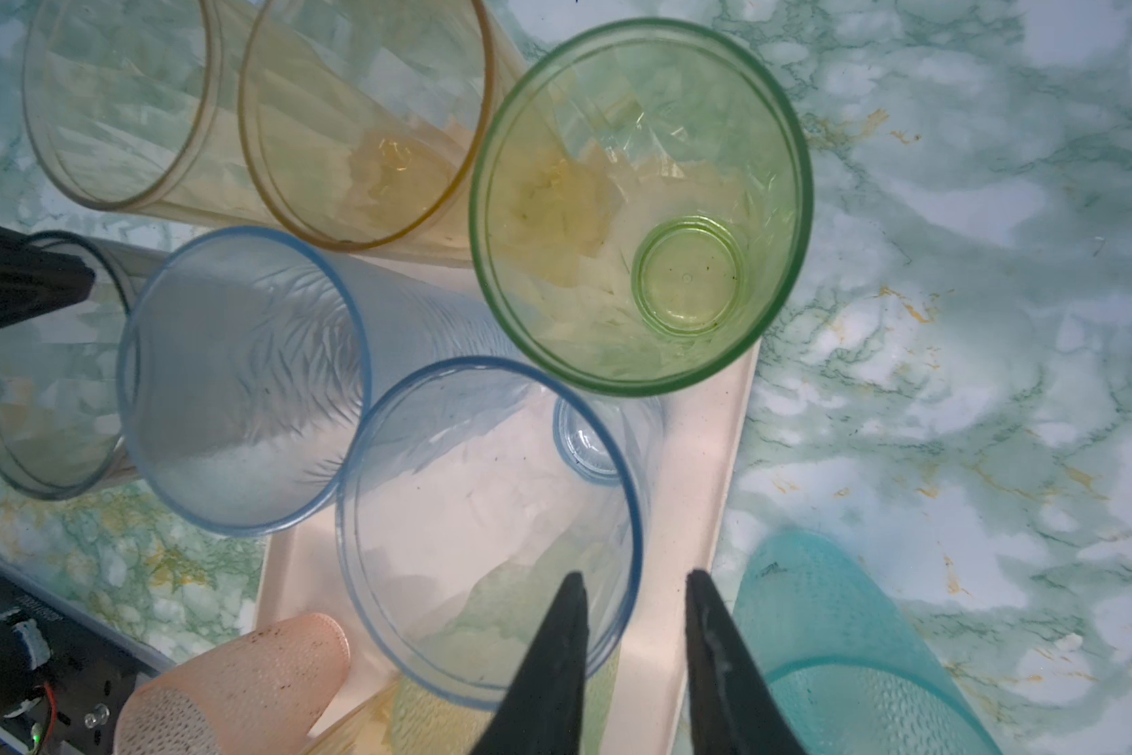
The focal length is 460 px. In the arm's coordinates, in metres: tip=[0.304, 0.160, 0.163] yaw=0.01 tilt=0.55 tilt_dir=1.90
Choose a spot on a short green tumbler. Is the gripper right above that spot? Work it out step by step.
Short green tumbler: pixel (662, 257)
Spot straight below the gripper: (635, 571)
Error right in the image: about -0.008 m, ignoring height (the point only appears right of the landing spot because of the viewpoint)
Error up in the image: about 0.099 m
Image right, in the arm's axes = (cos(yaw), sin(yaw)) = (cos(0.01), sin(0.01)) = (1.000, 0.010)
Image up, in the arm's axes = (-sin(yaw), cos(yaw)) = (-0.010, 1.000)
Move = error right * image right + error up * image up = -0.008 * (1.000, 0.010) + 0.099 * (-0.010, 1.000) = (-0.009, 0.099) m
New position = tip + move = (0.304, 0.160) + (-0.009, 0.099) = (0.295, 0.259) m
Distance to move = sqrt((-0.009)^2 + 0.099^2) = 0.099 m
Lined up (within 0.02 m)? 0.099 >= 0.02, so no
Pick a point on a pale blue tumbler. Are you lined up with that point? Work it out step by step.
Pale blue tumbler: pixel (862, 688)
Spot straight below the gripper: (635, 571)
Error right in the image: about 0.057 m
Error up in the image: about -0.036 m
Image right, in the arm's axes = (cos(yaw), sin(yaw)) = (cos(0.01), sin(0.01)) = (1.000, 0.010)
Image up, in the arm's axes = (-sin(yaw), cos(yaw)) = (-0.010, 1.000)
Move = error right * image right + error up * image up = 0.057 * (1.000, 0.010) + (-0.036) * (-0.010, 1.000) = (0.057, -0.035) m
New position = tip + move = (0.304, 0.160) + (0.057, -0.035) = (0.361, 0.125) m
Distance to move = sqrt(0.057^2 + (-0.035)^2) = 0.067 m
Lined up (within 0.02 m)? 0.067 >= 0.02, so no
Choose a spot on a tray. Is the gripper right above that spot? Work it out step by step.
Tray: pixel (708, 408)
Spot straight below the gripper: (635, 571)
Error right in the image: about 0.016 m
Error up in the image: about 0.024 m
Image right, in the arm's axes = (cos(yaw), sin(yaw)) = (cos(0.01), sin(0.01)) = (1.000, 0.010)
Image up, in the arm's axes = (-sin(yaw), cos(yaw)) = (-0.010, 1.000)
Move = error right * image right + error up * image up = 0.016 * (1.000, 0.010) + 0.024 * (-0.010, 1.000) = (0.016, 0.024) m
New position = tip + move = (0.304, 0.160) + (0.016, 0.024) = (0.320, 0.184) m
Distance to move = sqrt(0.016^2 + 0.024^2) = 0.029 m
Lined up (within 0.02 m)? 0.029 >= 0.02, so no
